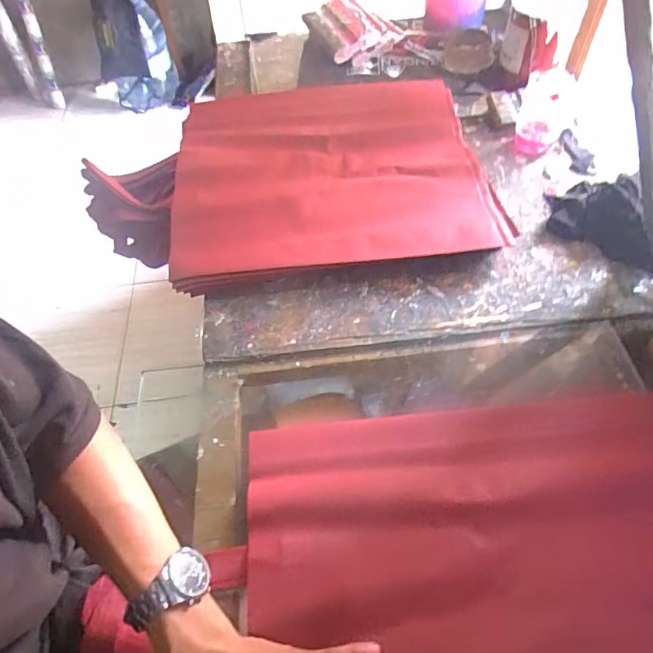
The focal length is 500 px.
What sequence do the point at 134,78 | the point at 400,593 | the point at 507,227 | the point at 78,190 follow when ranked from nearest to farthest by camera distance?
the point at 400,593 → the point at 507,227 → the point at 134,78 → the point at 78,190

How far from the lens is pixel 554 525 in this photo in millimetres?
466

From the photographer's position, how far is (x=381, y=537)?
1.552ft

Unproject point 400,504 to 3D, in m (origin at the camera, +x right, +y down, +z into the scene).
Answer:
(0.072, 0.172, 0.488)

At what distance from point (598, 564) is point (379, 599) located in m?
0.196

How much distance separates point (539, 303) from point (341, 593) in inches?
15.78

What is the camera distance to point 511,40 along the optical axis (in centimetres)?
80.7

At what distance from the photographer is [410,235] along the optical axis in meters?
0.641

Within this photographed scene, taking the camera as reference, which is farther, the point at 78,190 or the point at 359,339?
the point at 78,190

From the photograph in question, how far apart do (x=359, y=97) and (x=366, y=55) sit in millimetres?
154

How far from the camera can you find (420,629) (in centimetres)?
43.3

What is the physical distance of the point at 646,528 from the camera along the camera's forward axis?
46.1 centimetres

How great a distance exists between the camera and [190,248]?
24.98 inches

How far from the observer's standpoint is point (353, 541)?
0.473 metres

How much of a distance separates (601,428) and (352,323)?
294 millimetres

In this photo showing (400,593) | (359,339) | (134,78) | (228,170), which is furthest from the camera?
(134,78)

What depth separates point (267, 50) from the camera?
93.4cm

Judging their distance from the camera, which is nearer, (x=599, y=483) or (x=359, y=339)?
(x=599, y=483)

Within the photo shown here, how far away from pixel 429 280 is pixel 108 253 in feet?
5.388

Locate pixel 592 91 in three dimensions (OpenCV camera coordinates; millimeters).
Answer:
(512, -453, 935)

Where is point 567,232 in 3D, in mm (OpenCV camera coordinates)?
(329, -130, 669)

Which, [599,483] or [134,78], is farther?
[134,78]

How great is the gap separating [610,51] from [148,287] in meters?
1.218
